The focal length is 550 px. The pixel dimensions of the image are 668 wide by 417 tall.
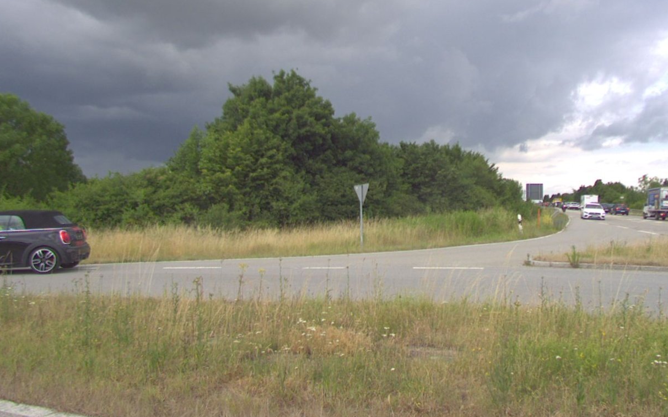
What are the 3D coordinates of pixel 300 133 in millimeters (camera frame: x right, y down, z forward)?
(-1943, -4236, 31829)

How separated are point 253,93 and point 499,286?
27402mm

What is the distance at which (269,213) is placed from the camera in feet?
101

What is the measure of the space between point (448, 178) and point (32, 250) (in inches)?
1268

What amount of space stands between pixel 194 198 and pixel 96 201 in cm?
469

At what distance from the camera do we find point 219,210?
88.7 ft

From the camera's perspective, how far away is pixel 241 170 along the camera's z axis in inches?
1179

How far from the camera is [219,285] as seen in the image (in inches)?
405

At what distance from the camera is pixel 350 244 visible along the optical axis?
21.3 meters

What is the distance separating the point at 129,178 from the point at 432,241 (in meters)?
16.7

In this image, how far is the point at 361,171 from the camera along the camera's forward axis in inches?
1344

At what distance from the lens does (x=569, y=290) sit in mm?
9052

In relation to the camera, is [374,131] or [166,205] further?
[374,131]

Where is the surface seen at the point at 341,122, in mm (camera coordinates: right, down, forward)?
(558, -5554, 36194)

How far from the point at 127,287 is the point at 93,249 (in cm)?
329

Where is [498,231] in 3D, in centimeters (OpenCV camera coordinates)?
(807, 111, 2668)

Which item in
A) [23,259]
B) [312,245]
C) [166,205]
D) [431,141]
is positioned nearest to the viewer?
[23,259]

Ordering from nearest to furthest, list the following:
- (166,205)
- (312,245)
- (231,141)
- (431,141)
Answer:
(312,245), (166,205), (231,141), (431,141)

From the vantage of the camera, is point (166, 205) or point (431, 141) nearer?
point (166, 205)

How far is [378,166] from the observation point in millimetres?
34684

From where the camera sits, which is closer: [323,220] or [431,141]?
[323,220]

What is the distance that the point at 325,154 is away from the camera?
35.8 m

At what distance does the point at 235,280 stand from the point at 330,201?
1997cm
